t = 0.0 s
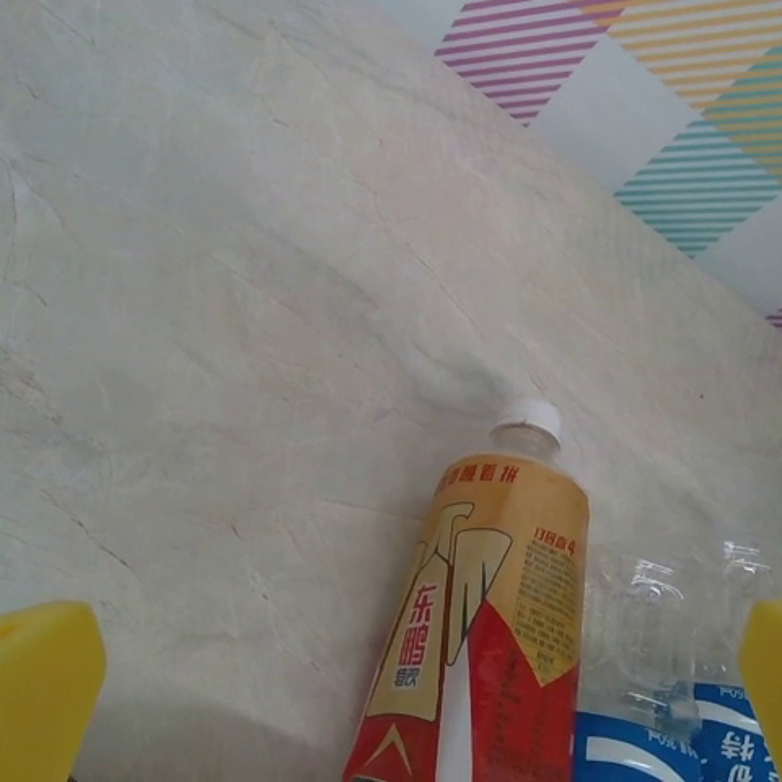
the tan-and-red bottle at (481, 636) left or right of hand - right
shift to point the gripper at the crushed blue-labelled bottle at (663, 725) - right by 9.1 centimeters and down by 14.1 centimeters
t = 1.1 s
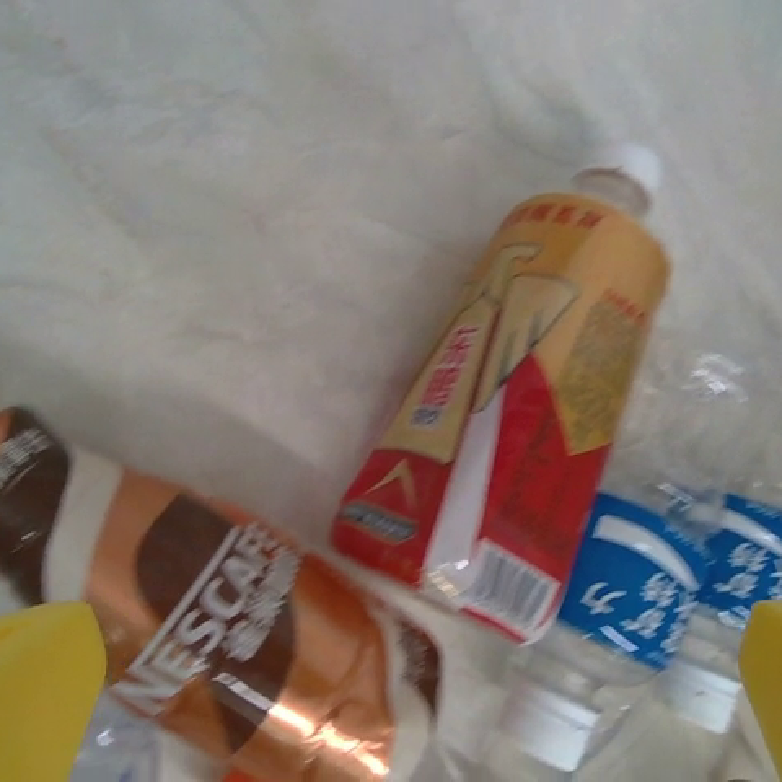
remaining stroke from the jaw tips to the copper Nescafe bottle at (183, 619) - 3.9 centimeters
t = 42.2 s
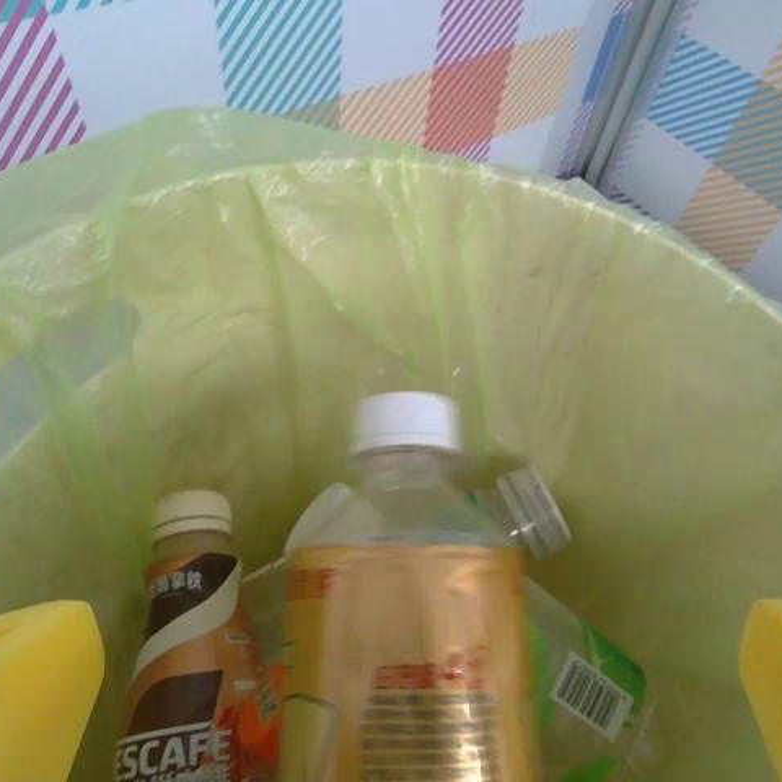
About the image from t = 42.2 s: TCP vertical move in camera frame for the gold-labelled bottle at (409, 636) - down
